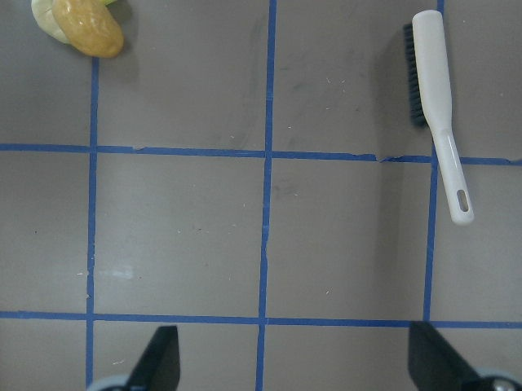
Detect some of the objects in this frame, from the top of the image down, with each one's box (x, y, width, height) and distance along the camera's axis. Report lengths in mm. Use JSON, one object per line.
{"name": "brown potato", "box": [52, 0, 72, 58], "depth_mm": 457}
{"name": "pale green vegetable", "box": [31, 0, 86, 44], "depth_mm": 493}
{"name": "white brush", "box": [405, 11, 69, 214], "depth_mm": 478}

